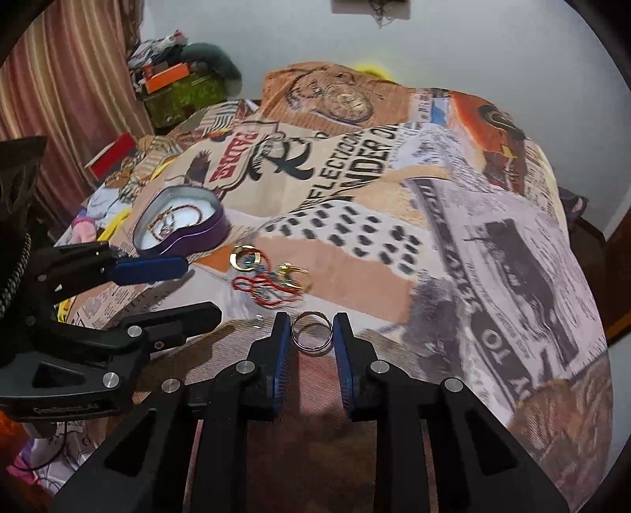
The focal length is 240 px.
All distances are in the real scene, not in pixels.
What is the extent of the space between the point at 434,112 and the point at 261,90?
133.4cm

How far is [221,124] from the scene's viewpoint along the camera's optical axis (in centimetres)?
89.0

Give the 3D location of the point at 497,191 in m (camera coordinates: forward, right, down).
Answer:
(0.244, 0.256, -0.094)

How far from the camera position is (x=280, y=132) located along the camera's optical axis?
0.480 metres

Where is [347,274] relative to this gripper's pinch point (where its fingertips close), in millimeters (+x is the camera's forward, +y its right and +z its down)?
(28, 25, -28)

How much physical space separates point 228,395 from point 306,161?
0.920ft

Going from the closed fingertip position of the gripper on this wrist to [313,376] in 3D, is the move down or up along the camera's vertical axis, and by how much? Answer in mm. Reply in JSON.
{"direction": "down", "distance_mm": 23}

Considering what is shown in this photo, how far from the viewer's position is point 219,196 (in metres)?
0.286

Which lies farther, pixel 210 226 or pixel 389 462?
pixel 210 226

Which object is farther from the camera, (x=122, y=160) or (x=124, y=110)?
(x=124, y=110)

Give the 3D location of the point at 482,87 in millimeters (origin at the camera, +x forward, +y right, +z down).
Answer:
(781, 928, -920)

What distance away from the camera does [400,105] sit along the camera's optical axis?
538 mm

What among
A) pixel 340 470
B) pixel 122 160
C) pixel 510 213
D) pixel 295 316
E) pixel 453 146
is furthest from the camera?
pixel 122 160

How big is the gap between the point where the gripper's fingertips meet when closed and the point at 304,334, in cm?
0.7

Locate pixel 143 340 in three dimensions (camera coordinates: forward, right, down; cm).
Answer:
(8.2, -6.9, 3.3)

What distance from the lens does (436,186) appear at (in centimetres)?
20.5

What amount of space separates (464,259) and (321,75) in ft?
1.894

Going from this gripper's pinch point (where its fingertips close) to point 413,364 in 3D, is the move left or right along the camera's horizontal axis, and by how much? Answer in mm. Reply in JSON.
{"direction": "right", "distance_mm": 56}

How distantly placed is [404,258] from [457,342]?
0.226ft

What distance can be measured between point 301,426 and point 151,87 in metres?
1.720

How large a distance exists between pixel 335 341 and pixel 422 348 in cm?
5.5

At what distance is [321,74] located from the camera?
1.616 feet

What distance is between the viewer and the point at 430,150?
0.871 feet

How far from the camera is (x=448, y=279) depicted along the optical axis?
0.510 feet

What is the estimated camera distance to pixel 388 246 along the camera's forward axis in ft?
0.553

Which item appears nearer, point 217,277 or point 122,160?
point 217,277

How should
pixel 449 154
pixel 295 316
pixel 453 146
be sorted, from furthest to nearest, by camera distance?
pixel 453 146 > pixel 449 154 > pixel 295 316
